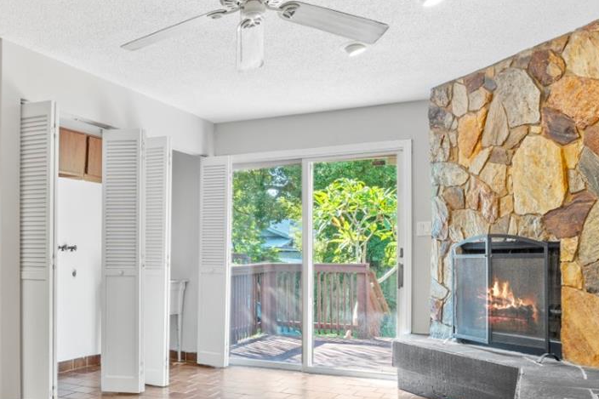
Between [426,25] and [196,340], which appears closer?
[426,25]

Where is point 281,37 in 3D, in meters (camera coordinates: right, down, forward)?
(-0.14, -0.97, 4.11)

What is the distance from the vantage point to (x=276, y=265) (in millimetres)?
6256

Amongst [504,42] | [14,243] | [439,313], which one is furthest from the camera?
[439,313]

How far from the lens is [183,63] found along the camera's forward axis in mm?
4593

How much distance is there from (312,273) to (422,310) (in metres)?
1.01

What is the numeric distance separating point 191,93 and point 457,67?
203 centimetres

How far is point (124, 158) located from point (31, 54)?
107cm

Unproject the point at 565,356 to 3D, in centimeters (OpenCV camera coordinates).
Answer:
(155, 97, 423)

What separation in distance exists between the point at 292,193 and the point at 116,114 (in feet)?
6.40

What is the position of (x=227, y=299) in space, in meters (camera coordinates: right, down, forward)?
(-0.69, 0.95, 6.07)

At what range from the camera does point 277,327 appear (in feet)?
20.5

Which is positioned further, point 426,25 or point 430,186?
point 430,186

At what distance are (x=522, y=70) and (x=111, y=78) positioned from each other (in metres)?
2.88

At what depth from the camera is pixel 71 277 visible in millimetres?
5584

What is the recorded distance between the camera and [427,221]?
5.78 metres

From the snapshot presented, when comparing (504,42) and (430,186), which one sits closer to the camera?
(504,42)

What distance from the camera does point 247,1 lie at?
311cm

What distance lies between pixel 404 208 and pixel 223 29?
8.50 feet

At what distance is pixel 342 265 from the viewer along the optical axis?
604 centimetres

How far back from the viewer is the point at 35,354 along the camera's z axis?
3.83m

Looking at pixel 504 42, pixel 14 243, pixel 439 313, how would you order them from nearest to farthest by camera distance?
pixel 14 243 < pixel 504 42 < pixel 439 313

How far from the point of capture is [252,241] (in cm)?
634
